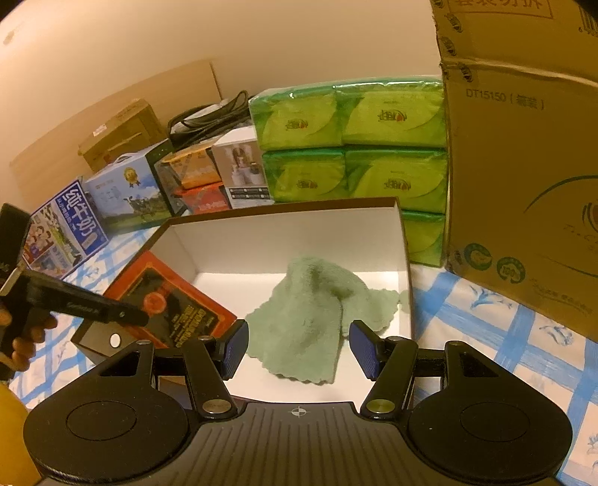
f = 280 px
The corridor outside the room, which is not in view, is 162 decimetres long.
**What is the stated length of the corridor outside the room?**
The corridor is stated to be 162 decimetres long.

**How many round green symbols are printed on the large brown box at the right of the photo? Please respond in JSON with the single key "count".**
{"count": 2}

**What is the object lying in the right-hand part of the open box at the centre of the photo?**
It is a crumpled pale green cloth.

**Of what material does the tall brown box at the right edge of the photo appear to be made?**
Corrugated cardboard

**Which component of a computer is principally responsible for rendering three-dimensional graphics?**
The graphics processing unit (GPU)

**Judging from the image, how far is the spot at pixel 320,393 from the cloth at 314,321? Measure in centimetres.**
7.7 cm

**Which of the open box at 283,231 or the cloth at 314,321 is the shorter distance from the camera?**
the cloth

